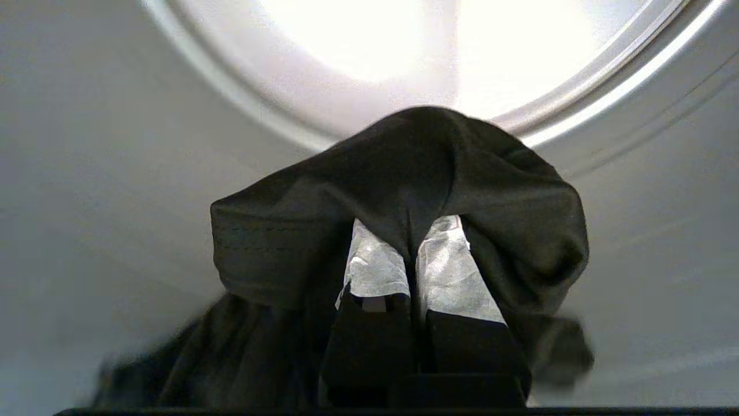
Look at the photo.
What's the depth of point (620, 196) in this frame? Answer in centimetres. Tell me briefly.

Point (620, 196) sits 35.8cm from the camera.

